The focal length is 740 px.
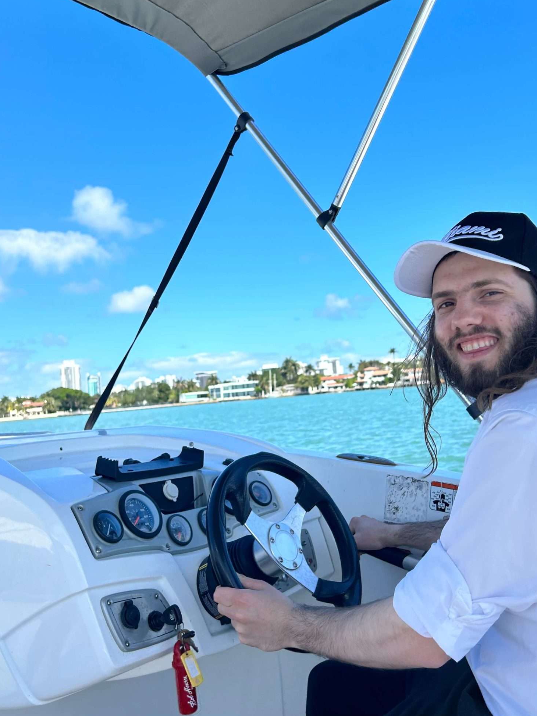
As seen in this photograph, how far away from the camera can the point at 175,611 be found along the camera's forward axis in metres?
1.52

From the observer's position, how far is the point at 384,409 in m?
21.6

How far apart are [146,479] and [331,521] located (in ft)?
1.48

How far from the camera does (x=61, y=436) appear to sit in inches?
83.8

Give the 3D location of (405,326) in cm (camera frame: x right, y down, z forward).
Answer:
(40, -9, 215)

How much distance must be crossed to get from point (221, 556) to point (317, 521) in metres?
0.63

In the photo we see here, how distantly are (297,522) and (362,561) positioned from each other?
0.68 meters

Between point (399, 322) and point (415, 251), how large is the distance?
0.77 meters

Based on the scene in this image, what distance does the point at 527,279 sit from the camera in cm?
133

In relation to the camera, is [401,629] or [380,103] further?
[380,103]

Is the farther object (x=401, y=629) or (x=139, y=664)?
(x=139, y=664)

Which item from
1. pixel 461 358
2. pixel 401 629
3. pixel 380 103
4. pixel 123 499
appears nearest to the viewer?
pixel 401 629

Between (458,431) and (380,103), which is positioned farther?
(458,431)

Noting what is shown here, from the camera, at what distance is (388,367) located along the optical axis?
323 cm

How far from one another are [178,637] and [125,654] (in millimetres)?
111

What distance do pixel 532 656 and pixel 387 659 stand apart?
0.22 metres

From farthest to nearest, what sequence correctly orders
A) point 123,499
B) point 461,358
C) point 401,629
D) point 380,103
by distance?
1. point 380,103
2. point 123,499
3. point 461,358
4. point 401,629

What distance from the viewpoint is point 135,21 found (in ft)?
7.63

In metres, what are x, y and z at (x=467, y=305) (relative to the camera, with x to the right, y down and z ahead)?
(0.37, -0.10, 1.36)

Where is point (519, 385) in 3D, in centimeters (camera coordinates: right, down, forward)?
(40, 4, 117)

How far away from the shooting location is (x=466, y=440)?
676cm

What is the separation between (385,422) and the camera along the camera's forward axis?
49.2ft

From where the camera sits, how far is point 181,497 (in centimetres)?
183
